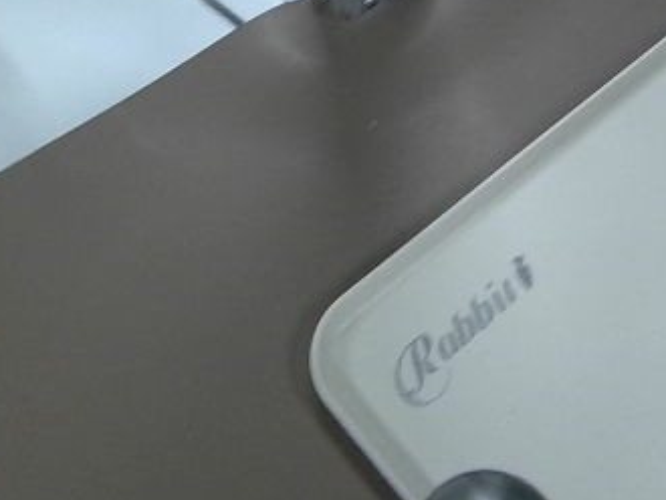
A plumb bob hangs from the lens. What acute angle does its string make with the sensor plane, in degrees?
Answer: 61
